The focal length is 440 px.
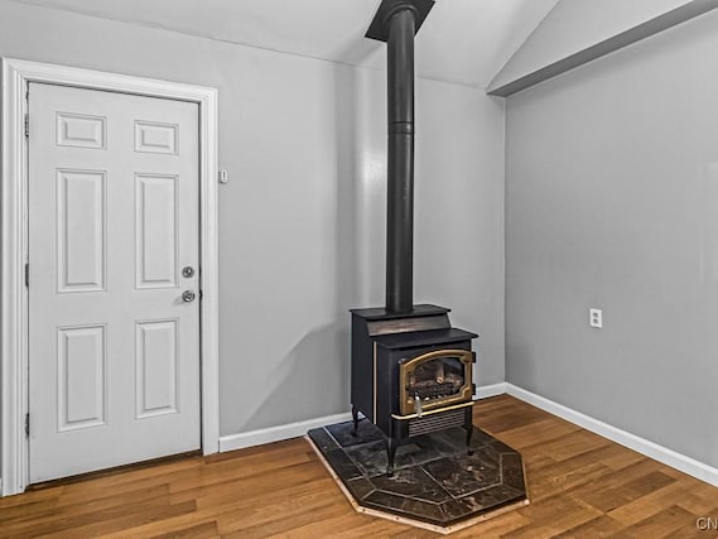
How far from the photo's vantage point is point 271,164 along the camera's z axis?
8.65 feet

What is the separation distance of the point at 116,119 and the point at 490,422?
2.92 meters

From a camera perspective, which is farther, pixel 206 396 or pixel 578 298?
pixel 578 298

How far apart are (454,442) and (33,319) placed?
2389 millimetres

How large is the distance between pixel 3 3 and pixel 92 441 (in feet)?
7.28

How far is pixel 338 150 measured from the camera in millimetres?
2835

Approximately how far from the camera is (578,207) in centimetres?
293

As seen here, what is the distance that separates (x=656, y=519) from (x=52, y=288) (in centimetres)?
304

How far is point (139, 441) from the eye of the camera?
93.0 inches

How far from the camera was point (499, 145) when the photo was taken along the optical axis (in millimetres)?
3469

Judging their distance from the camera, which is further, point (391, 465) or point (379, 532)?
point (391, 465)

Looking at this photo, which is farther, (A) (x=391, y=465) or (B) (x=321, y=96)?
(B) (x=321, y=96)

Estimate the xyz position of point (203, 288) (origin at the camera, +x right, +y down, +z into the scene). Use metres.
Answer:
(-0.89, 0.11, 2.46)

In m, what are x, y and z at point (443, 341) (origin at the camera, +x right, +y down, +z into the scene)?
(0.45, 0.39, 2.37)

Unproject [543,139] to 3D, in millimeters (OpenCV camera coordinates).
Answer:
(1311, -927, 3162)

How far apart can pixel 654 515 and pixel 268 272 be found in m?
2.25

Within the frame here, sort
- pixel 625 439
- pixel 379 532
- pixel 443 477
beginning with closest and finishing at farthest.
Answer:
pixel 379 532 → pixel 443 477 → pixel 625 439

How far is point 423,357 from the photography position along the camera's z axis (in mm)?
2289

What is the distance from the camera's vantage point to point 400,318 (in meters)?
2.49

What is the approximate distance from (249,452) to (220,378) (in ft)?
1.55

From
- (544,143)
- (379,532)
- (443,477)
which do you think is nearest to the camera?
(379,532)

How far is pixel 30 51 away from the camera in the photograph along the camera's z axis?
6.80ft

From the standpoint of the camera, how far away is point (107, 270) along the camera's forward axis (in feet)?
7.46
